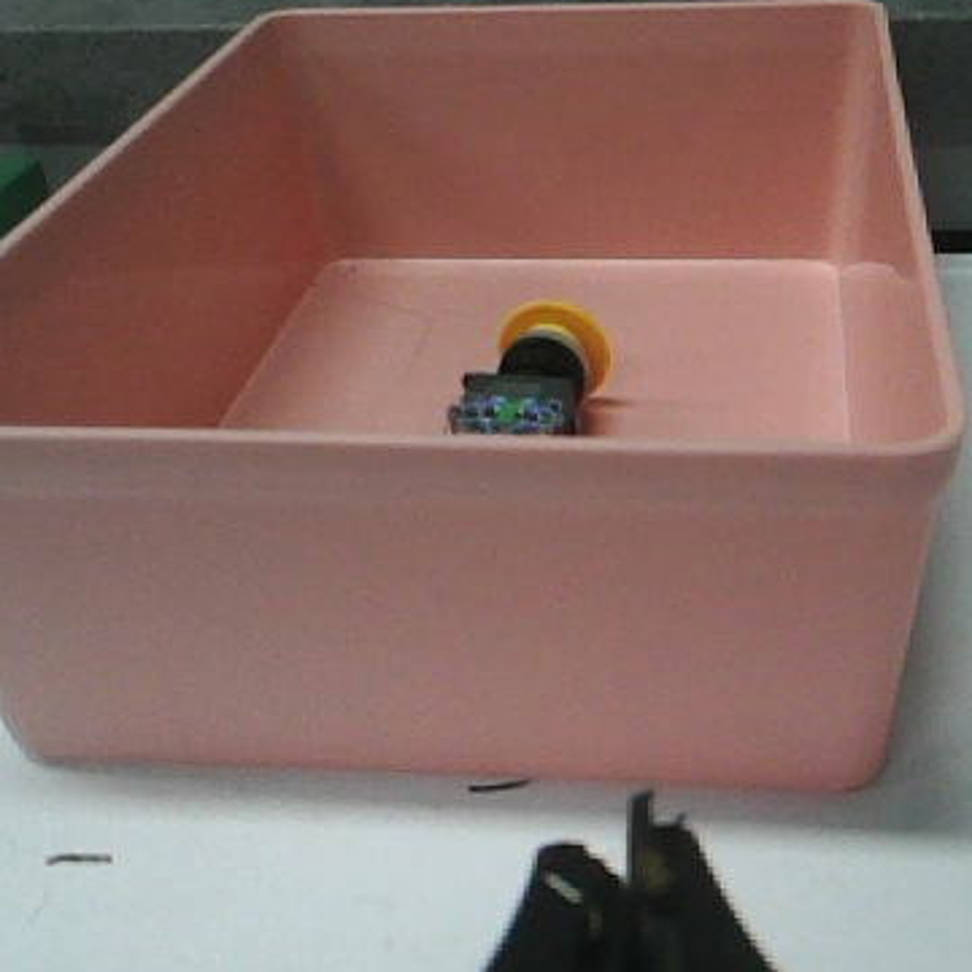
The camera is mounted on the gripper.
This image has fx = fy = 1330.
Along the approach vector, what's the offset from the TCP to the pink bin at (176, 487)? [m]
0.165 meters.
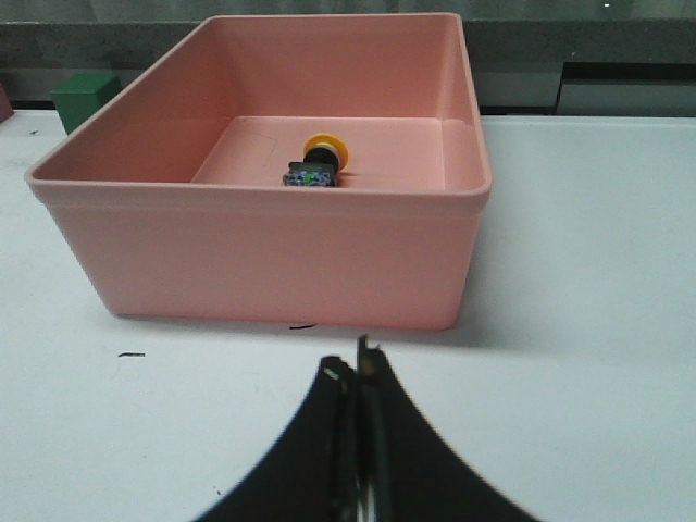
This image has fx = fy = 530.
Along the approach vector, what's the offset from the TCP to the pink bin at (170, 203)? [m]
0.165 meters.
